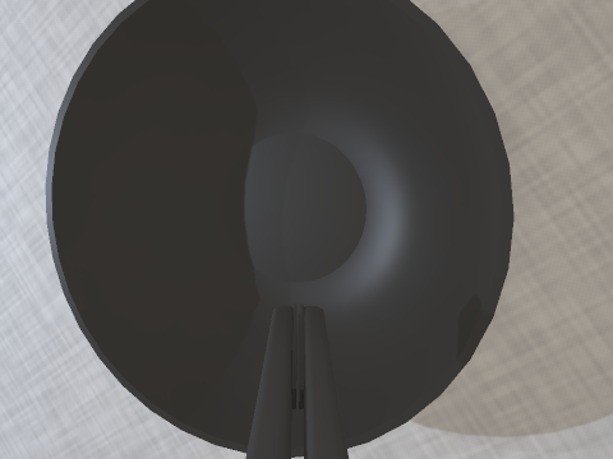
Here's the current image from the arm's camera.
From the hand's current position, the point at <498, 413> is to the right.
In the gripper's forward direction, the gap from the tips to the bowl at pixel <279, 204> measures 3 in.
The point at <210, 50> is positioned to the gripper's left.
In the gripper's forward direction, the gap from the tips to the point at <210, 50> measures 4 in.
